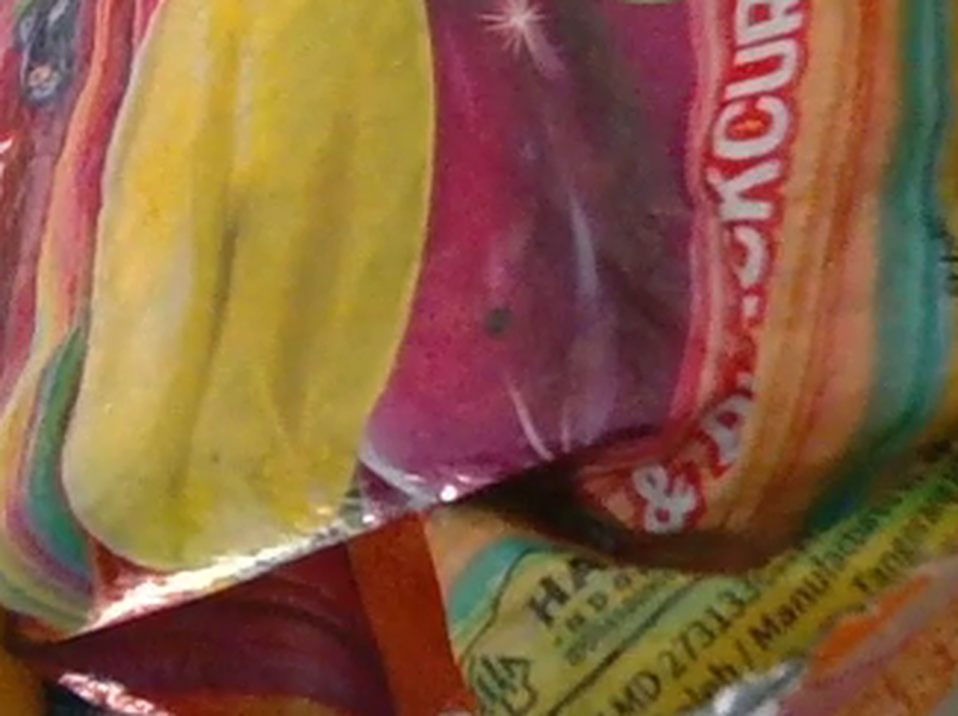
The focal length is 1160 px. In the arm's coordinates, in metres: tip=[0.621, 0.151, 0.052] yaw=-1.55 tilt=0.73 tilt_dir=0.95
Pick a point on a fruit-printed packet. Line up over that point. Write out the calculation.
Fruit-printed packet: at (532, 86)
Going straight down, the gripper lands at: (505, 643)
Offset right in the picture ≈ 0.015 m
Offset up in the picture ≈ 0.044 m
Picture right, in the arm's axes = (cos(yaw), sin(yaw)) = (cos(-1.55), sin(-1.55)) = (0.021, -1.000)
Picture up, in the arm's axes = (-sin(yaw), cos(yaw)) = (1.000, 0.021)
Move = offset right * picture right + offset up * picture up = 0.015 * (0.021, -1.000) + 0.044 * (1.000, 0.021) = (0.044, -0.014) m
New position = tip + move = (0.621, 0.151) + (0.044, -0.014) = (0.665, 0.137) m
Distance to move = sqrt(0.044^2 + (-0.014)^2) = 0.046 m
Lined up to begin with (within 0.02 m)? 0.046 >= 0.02, so no
